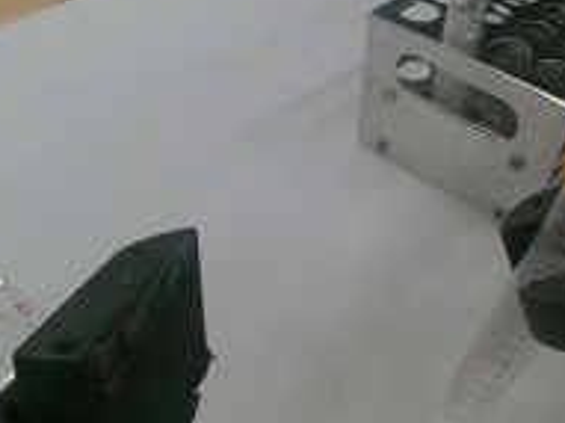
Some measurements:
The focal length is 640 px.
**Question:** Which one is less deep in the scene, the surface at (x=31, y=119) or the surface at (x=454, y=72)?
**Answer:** surface at (x=454, y=72)

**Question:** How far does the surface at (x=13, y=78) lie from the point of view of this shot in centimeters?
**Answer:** 38.3

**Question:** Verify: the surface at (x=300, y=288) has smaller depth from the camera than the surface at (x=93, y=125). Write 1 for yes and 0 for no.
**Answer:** 1

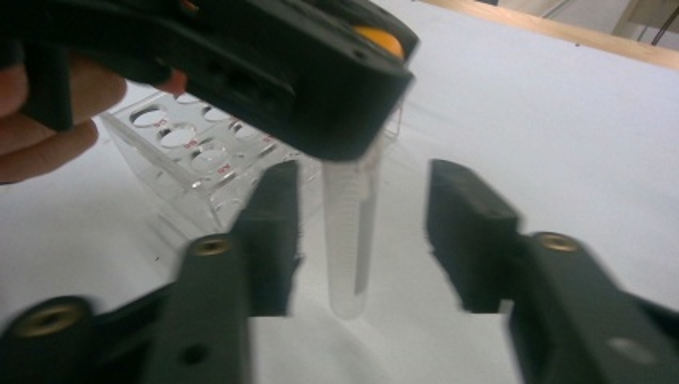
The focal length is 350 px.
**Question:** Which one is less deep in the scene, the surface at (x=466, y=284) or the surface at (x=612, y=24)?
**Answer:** surface at (x=466, y=284)

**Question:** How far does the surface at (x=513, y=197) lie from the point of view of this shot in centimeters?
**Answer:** 22.0

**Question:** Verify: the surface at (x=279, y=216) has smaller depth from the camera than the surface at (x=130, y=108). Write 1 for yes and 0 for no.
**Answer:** 1

